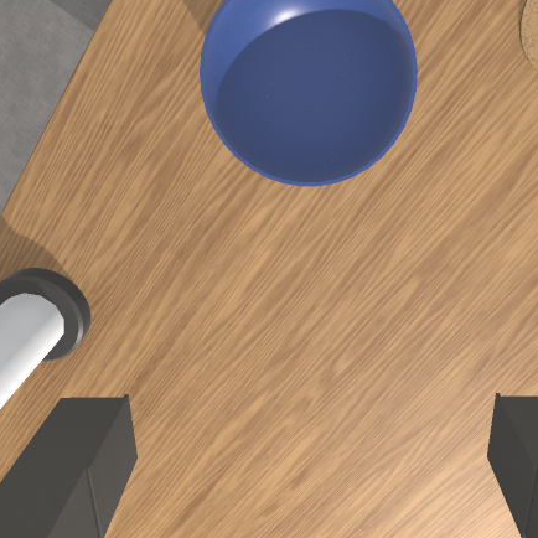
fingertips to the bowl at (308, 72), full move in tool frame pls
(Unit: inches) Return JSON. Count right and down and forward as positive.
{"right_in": -0.1, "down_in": -2.4, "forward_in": 13.1}
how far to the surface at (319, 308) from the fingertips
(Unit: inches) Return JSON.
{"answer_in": 14.7}
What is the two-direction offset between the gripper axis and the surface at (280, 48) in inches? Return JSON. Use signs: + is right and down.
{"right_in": -0.9, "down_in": -3.1}
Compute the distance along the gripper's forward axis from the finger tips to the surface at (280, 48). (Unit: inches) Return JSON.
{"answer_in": 13.1}
